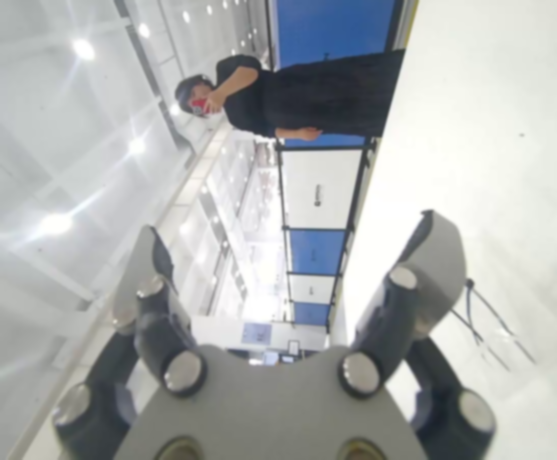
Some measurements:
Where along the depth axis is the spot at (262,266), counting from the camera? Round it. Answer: 619 centimetres
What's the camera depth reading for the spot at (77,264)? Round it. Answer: 326 centimetres
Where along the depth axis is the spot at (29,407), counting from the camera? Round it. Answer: 295 centimetres
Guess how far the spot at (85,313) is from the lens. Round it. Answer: 346 centimetres
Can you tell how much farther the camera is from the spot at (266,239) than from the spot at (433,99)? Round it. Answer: 587 centimetres
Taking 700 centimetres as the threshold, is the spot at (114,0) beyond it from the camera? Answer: No
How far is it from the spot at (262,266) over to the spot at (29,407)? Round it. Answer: 441 centimetres
